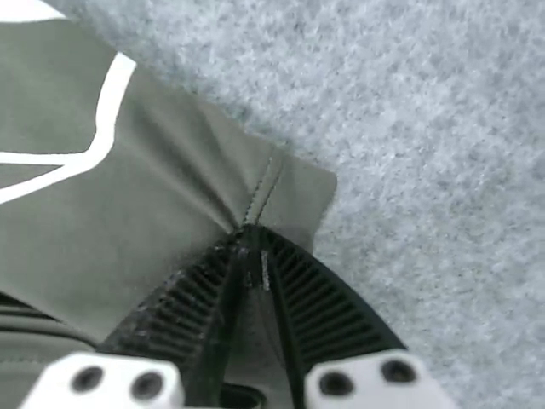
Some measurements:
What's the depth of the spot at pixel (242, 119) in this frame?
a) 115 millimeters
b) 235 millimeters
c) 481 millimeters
a
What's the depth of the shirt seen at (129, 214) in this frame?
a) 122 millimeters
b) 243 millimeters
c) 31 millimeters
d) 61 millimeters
a
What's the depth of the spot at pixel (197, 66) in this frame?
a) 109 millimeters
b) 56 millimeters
a
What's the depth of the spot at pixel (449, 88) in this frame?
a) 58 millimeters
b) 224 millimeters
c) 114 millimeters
c
